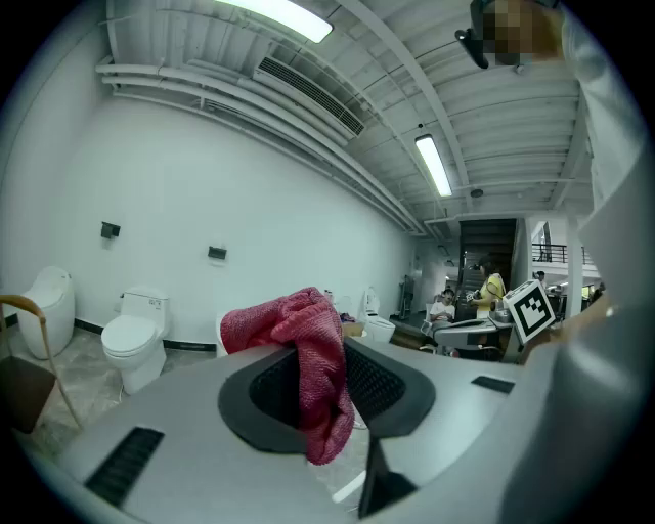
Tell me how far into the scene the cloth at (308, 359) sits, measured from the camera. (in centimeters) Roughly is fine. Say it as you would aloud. Nine centimetres
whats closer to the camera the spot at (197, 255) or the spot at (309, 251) The spot at (197, 255)
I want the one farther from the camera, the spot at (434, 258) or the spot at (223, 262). The spot at (434, 258)
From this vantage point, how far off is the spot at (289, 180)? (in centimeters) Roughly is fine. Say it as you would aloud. One hundred seventy-eight centimetres
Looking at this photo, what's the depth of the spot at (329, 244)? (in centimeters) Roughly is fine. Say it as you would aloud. Two hundred twenty-one centimetres
